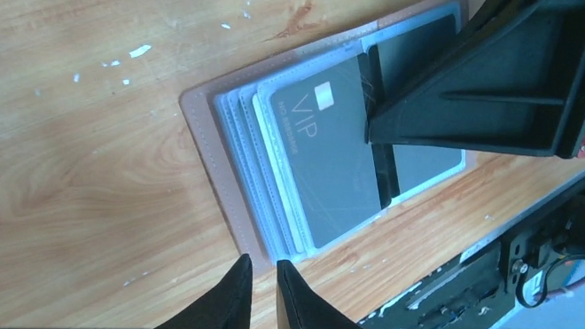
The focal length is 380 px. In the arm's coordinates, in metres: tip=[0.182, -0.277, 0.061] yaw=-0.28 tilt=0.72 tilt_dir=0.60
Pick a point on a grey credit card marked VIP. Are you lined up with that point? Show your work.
Grey credit card marked VIP: pixel (320, 104)
Going straight down, the gripper lands at: (213, 221)
Error right in the picture ≈ 0.048 m
Error up in the picture ≈ 0.057 m
Picture right, in the arm's axes = (cos(yaw), sin(yaw)) = (cos(-0.28), sin(-0.28)) = (0.961, -0.276)
Picture up, in the arm's axes = (-sin(yaw), cos(yaw)) = (0.276, 0.961)
Move = error right × picture right + error up × picture up = 0.048 × (0.961, -0.276) + 0.057 × (0.276, 0.961) = (0.062, 0.042) m
New position = tip + move = (0.182, -0.277) + (0.062, 0.042) = (0.244, -0.235) m
Length of the move = √(0.062² + 0.042²) = 0.075 m
Lined up (within 0.02 m)? 0.075 ≥ 0.02, so no
